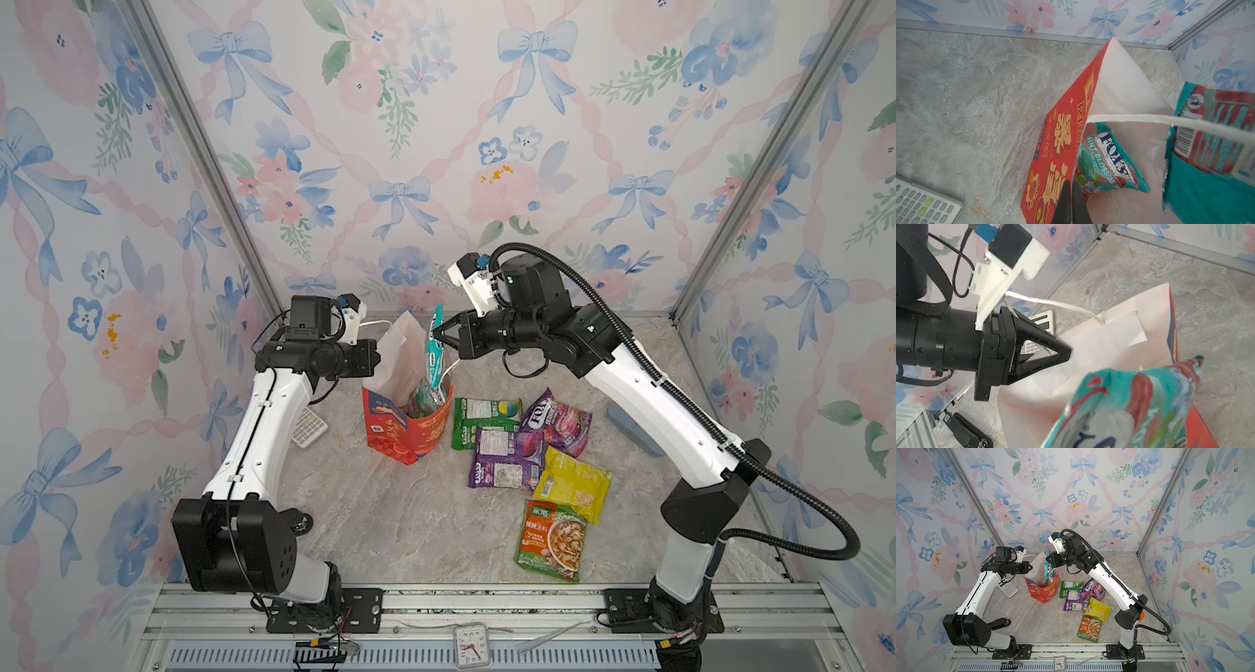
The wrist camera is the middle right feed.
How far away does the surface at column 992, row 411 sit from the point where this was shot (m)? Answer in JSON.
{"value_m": 0.562}

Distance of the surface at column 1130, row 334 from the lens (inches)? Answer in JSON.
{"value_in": 10.7}

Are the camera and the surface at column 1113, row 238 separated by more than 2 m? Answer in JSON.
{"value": false}

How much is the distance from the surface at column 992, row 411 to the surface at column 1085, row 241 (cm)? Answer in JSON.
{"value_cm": 53.7}

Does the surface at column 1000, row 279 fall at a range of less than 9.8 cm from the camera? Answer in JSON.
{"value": false}

